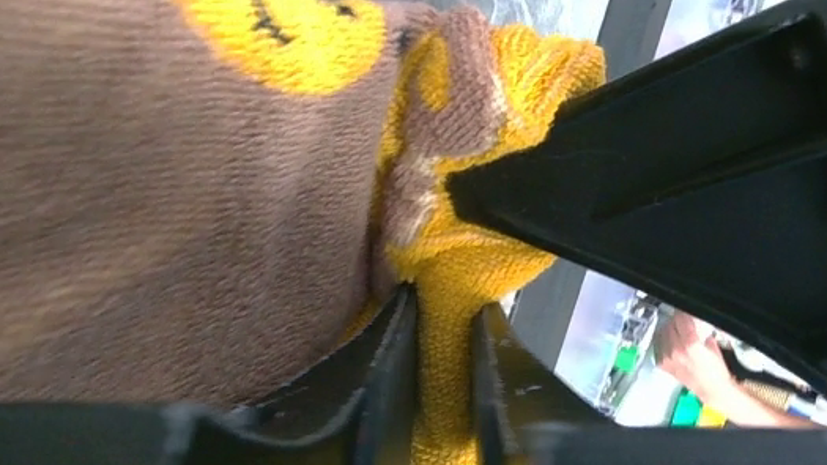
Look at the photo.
Compared with the jaws, is the brown-and-yellow towel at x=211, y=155 on the left or the right?
Options: right | left
Answer: left
